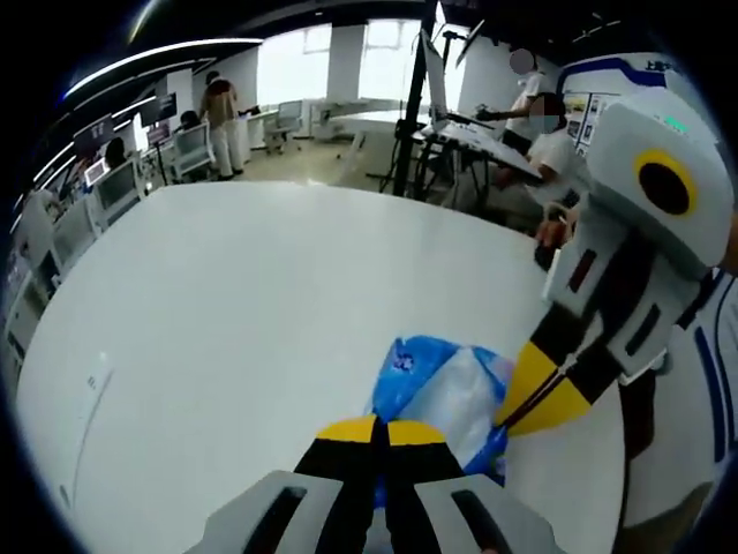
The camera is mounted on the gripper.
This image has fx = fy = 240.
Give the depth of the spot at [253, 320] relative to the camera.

20.6 centimeters

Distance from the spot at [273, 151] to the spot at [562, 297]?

431.9 centimeters

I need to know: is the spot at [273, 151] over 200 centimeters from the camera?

yes

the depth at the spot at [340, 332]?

20.7 centimeters

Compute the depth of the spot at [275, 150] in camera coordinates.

314.4 centimeters

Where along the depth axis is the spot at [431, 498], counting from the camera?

4.7 centimeters

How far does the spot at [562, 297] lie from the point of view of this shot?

9.4 centimeters

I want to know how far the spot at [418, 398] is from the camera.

12.1 centimeters

